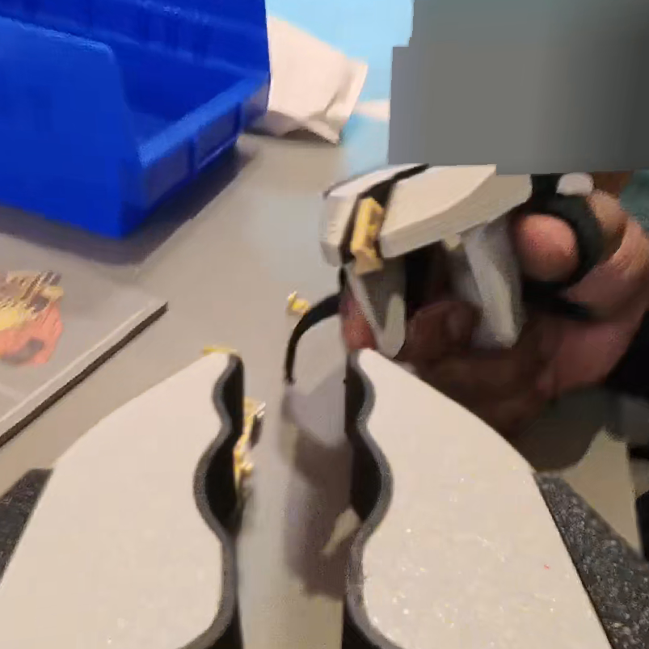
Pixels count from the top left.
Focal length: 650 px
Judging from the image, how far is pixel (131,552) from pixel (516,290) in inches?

6.5 in

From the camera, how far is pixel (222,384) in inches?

4.4 in

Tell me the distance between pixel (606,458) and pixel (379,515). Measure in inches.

10.1 in

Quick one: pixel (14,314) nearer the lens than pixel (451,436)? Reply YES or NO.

NO

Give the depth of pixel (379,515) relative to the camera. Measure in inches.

3.3 in

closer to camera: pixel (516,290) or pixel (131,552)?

Pixel (131,552)

